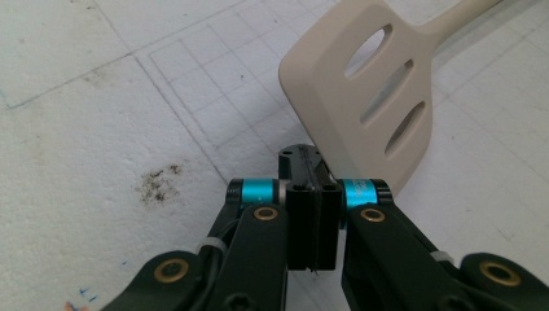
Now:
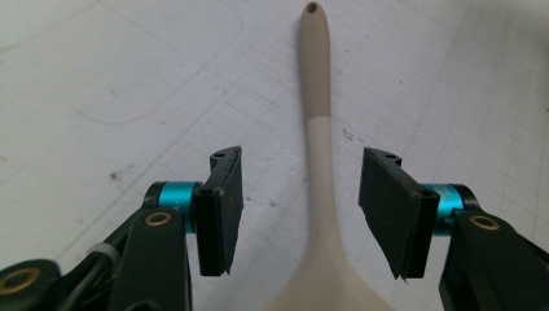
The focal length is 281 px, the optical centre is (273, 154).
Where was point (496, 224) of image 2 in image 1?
on the gripper
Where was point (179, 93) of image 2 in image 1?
out of view
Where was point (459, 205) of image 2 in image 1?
on the gripper
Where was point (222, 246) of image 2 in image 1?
on the gripper
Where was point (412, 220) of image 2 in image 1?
on the gripper
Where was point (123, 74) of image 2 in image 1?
out of view
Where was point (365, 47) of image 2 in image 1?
out of view
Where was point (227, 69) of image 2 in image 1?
out of view
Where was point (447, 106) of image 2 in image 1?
out of view
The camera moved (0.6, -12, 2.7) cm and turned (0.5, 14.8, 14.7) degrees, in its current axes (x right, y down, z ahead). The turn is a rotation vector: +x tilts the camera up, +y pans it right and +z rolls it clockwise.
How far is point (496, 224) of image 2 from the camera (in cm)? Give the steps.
Same point in image 1: it moves with the camera, so can't triangulate
Depth ≈ 6.7 cm
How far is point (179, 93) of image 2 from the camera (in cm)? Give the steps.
Same point in image 1: out of view, so can't triangulate
Depth ≈ 18.4 cm
